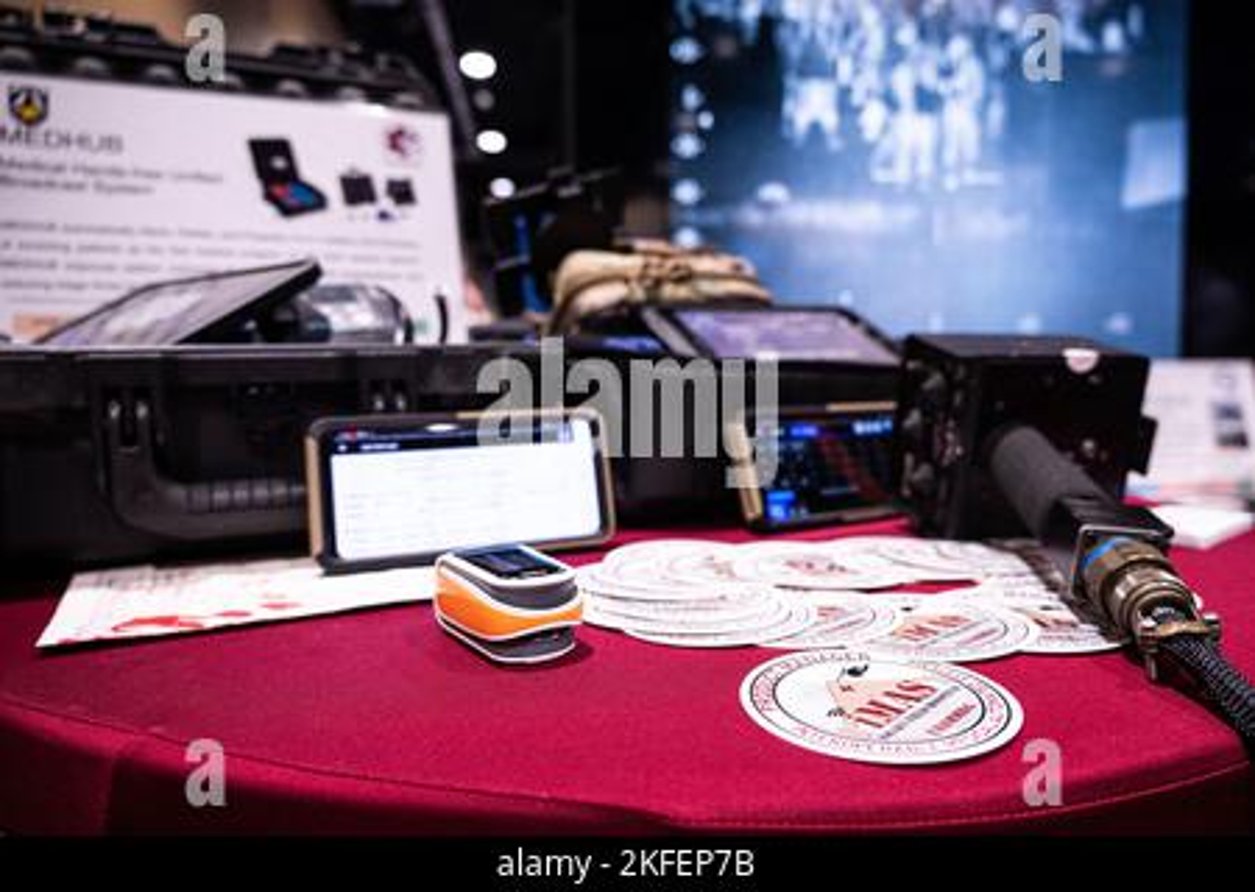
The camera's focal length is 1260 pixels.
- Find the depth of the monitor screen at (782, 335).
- Roughly 926 millimetres from the viewpoint.
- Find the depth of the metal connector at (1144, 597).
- Roughly 549 millimetres from the viewpoint.
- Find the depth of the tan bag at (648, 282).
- Roughly 1021 millimetres from the viewpoint.
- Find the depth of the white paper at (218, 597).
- Roughly 643 millimetres from the viewpoint.
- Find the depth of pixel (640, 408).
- Roughly 802 millimetres from the viewpoint.
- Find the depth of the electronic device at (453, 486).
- Roughly 712 millimetres from the viewpoint.
